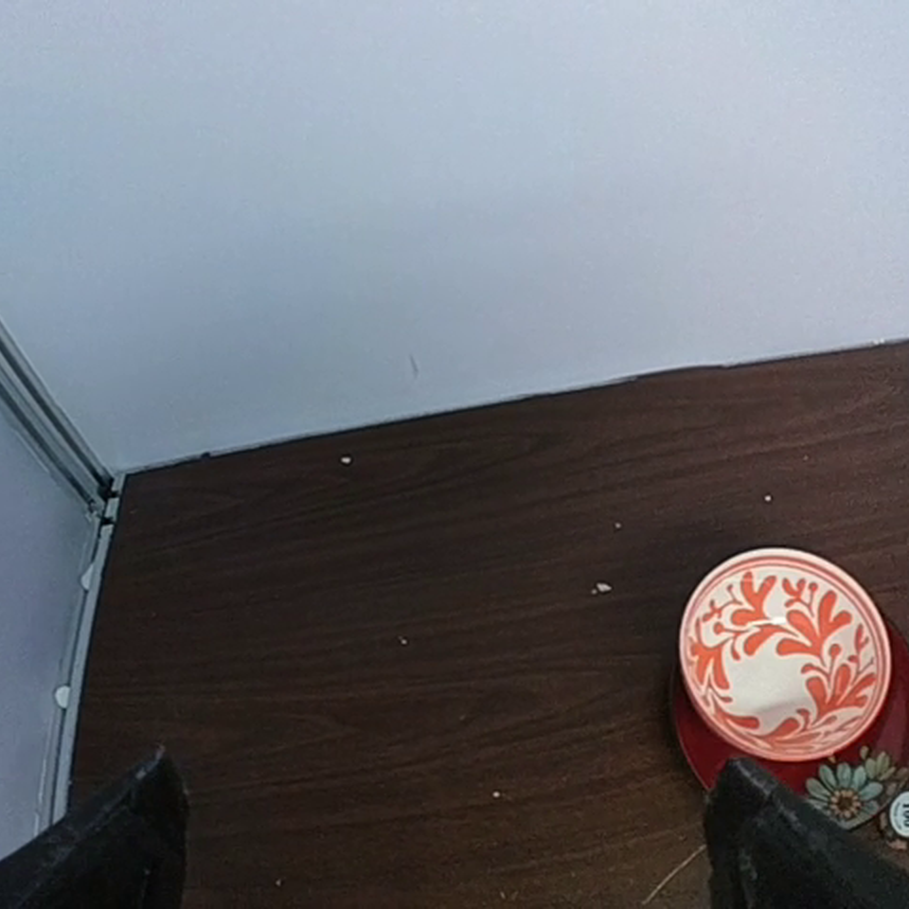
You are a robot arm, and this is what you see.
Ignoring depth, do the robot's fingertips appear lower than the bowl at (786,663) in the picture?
yes
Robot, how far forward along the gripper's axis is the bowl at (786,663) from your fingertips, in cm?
17.6
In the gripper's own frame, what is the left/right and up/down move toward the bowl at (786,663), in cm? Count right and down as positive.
[19.0, 13.7]
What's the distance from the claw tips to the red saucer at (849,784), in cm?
30.4
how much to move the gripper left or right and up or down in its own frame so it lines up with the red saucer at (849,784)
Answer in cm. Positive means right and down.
[21.9, 17.7]
